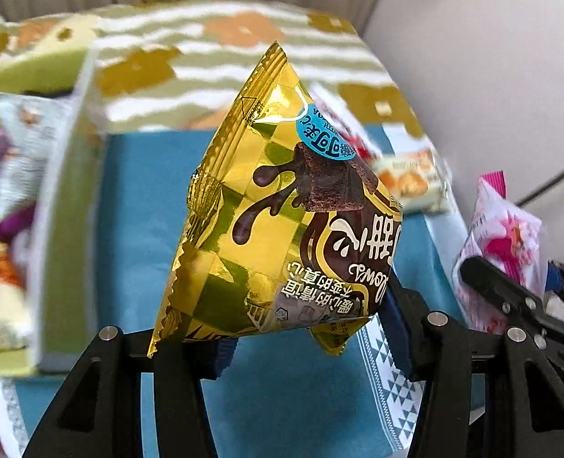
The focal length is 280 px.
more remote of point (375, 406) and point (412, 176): point (412, 176)
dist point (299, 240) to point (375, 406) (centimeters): 26.3
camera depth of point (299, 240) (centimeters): 7.8
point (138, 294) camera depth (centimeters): 24.9
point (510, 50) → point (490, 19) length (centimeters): 13.1
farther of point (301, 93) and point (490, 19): point (490, 19)
